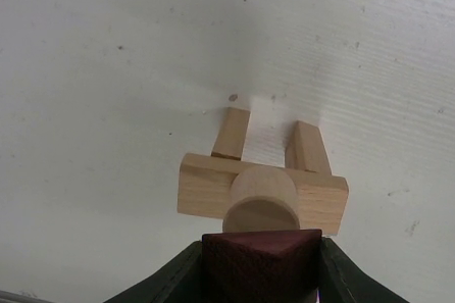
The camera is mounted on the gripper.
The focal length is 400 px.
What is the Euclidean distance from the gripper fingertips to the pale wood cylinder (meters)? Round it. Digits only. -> 0.02
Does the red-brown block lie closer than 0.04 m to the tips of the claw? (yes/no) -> yes
